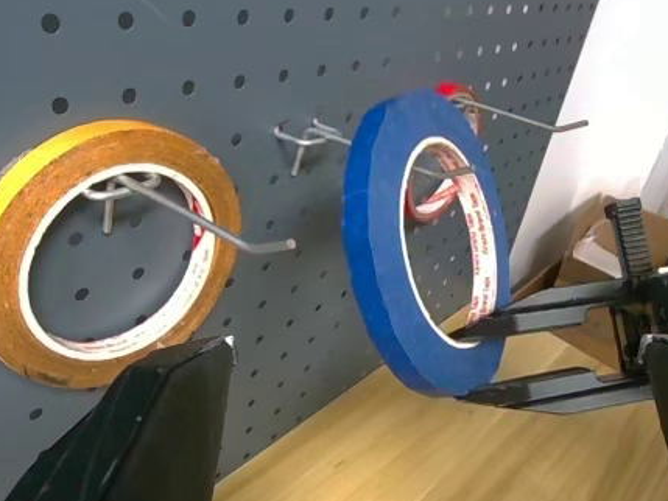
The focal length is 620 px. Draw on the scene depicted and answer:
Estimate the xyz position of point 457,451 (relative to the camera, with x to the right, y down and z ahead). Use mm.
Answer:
(88, 144, 424)

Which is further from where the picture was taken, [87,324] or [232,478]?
[232,478]

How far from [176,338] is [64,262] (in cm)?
6.2

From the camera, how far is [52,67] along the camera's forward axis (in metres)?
0.193

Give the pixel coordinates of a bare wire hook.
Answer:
(301,140)

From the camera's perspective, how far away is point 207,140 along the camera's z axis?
248 mm

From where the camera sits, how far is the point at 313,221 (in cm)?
32.4

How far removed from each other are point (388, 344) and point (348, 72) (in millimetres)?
156

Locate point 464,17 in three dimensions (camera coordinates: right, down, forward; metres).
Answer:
(0.073, -0.130, 0.347)

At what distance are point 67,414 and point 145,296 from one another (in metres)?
0.058

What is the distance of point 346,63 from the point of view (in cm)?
29.0

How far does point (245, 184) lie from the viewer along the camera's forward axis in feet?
0.898

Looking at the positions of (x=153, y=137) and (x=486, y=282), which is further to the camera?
(x=486, y=282)

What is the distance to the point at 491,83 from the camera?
1.316 feet

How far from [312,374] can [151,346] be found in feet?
0.514

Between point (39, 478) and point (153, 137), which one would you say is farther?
point (153, 137)

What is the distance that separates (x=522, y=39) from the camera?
409 mm

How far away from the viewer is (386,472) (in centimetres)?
39.7
